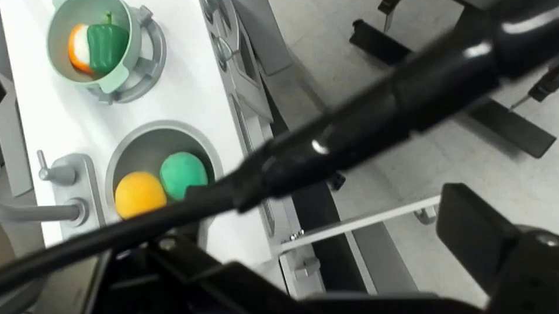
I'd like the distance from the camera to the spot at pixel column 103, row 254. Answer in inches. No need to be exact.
4
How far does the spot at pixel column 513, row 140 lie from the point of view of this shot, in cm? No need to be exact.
122
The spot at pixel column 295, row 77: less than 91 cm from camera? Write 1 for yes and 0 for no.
0
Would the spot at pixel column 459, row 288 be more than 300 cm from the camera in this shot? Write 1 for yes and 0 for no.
0
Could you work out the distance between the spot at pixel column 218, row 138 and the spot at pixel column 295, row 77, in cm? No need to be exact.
98
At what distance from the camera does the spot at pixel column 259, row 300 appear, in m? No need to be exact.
0.09
